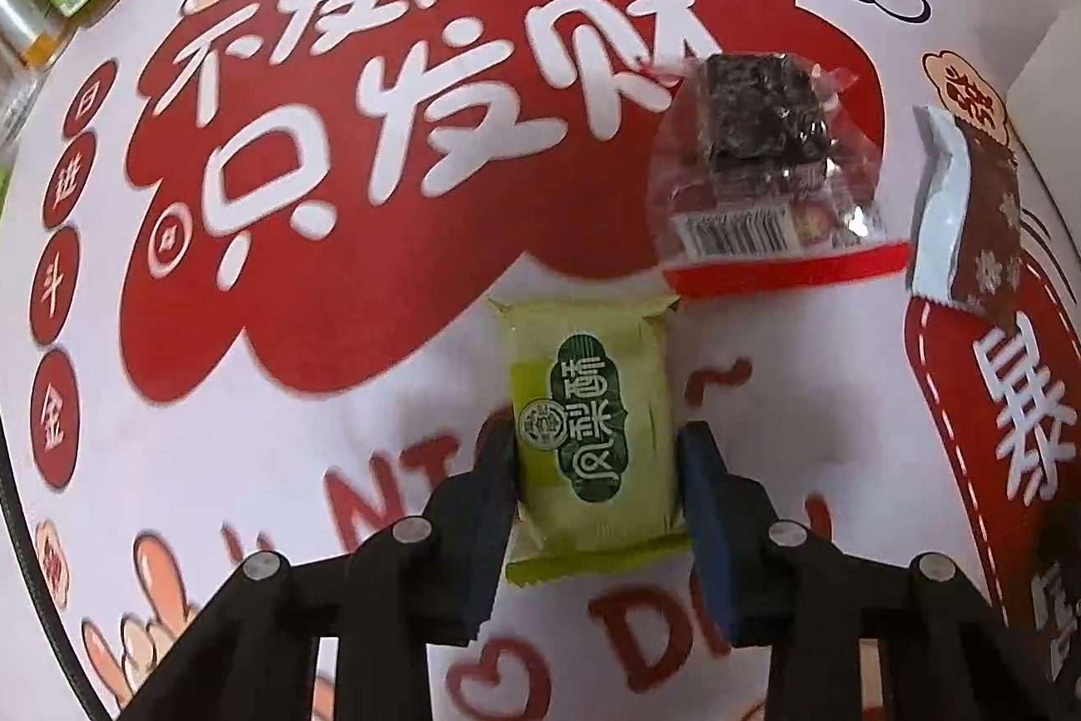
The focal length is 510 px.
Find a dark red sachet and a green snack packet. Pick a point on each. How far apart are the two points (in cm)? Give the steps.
Dark red sachet: at (969, 217), depth ≈ 14.0 cm
Green snack packet: at (590, 429), depth ≈ 11.2 cm
Difference in the image plane ≈ 14.3 cm
Depth difference = 14.0 - 11.2 = 2.8 cm
Distance = √(difference in the image plane² + depth difference²) = √(14.3² + 2.8²) = 14.6 cm
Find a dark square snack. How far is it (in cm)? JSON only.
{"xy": [761, 167], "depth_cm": 14.6}
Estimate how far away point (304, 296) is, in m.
0.143
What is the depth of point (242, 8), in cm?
19.1
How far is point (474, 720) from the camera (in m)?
0.107
